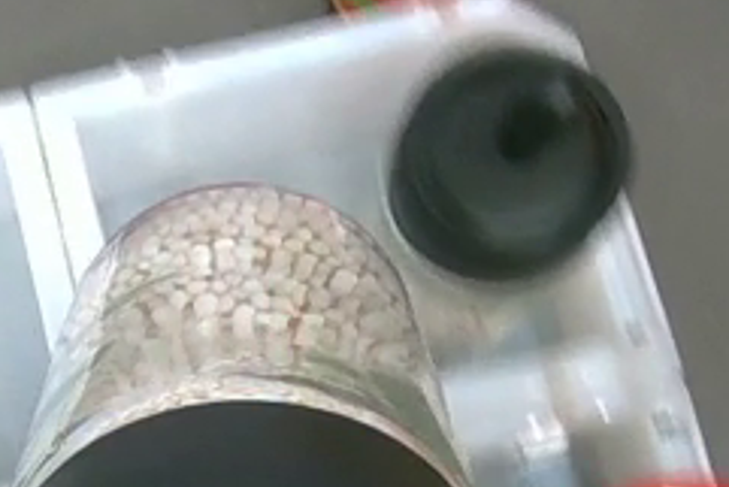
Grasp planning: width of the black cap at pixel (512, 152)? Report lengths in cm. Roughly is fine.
Best guess: 6 cm.
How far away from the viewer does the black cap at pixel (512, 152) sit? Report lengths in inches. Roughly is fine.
Somewhere near 12 in.
